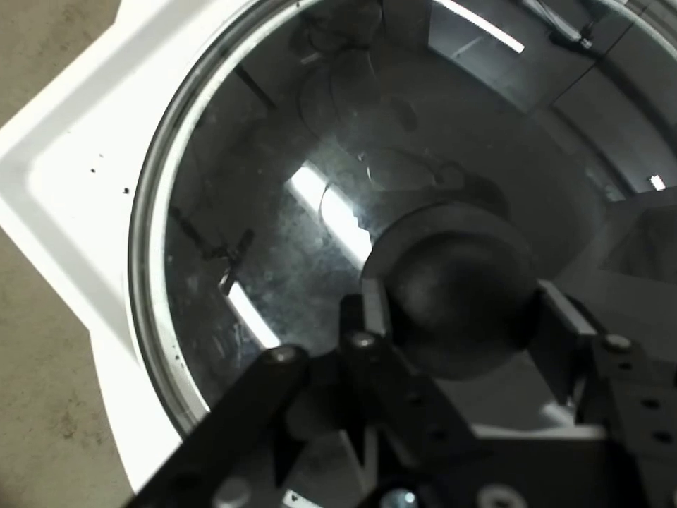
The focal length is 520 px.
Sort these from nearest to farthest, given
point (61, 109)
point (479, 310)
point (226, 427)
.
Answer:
1. point (226, 427)
2. point (479, 310)
3. point (61, 109)

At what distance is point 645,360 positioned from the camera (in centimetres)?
11.7

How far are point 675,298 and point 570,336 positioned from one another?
8.7 cm

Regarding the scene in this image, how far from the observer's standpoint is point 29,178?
35.4cm

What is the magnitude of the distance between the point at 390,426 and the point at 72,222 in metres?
0.33

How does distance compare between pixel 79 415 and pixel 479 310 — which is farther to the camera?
pixel 79 415

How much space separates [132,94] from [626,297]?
30.7 centimetres

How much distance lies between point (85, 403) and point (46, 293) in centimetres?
25.6

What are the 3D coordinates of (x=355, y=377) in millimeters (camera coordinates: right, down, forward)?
(4, 27, 112)

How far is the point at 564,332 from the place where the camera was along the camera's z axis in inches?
5.34

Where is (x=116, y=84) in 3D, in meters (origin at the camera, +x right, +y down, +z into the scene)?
(-0.141, -0.108, 0.336)

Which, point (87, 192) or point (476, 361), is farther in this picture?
point (87, 192)

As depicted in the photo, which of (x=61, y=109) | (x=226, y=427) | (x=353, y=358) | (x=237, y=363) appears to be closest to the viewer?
(x=226, y=427)

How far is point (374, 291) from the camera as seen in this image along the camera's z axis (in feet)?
0.51

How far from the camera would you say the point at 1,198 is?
0.34 m

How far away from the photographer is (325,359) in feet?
0.41

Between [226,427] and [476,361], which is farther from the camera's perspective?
[476,361]

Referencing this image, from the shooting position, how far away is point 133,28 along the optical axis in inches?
12.24

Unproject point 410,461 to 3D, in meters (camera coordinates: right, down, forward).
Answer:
(0.012, 0.034, 0.084)

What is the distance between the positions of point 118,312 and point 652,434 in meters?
0.34

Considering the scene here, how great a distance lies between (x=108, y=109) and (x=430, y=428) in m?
0.33

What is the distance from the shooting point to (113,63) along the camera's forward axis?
0.32 meters

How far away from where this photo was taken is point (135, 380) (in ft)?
1.23
